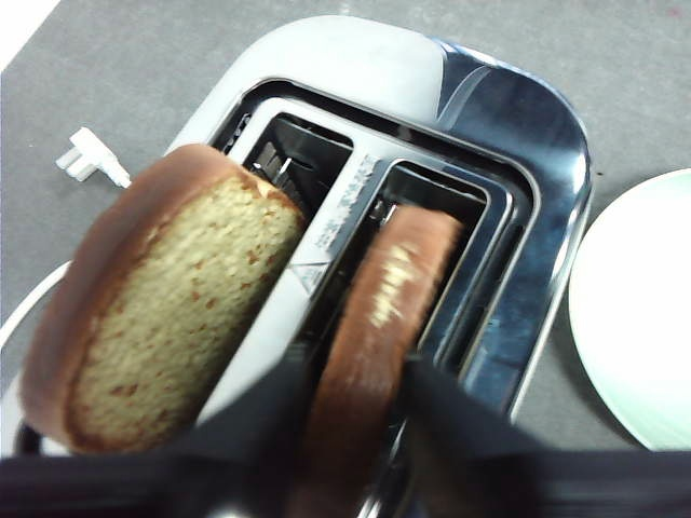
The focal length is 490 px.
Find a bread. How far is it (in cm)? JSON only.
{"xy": [171, 275], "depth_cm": 14.7}
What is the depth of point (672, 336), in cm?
31.0
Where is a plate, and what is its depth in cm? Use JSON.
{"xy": [629, 290], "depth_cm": 31.8}
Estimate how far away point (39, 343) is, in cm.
13.5
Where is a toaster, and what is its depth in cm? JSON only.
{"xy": [365, 118], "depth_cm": 18.9}
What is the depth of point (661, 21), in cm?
39.4
